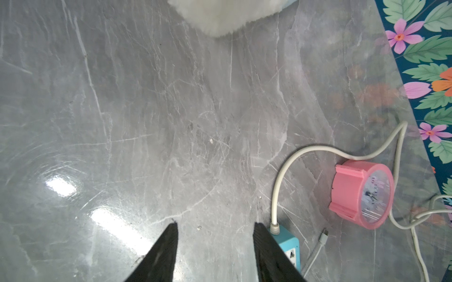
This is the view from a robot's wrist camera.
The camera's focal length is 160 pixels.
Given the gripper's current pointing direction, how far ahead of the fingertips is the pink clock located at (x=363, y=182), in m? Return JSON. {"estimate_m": 0.129}
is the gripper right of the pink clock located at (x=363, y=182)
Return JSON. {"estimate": false}
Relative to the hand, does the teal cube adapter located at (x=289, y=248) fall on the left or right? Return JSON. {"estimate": "right"}
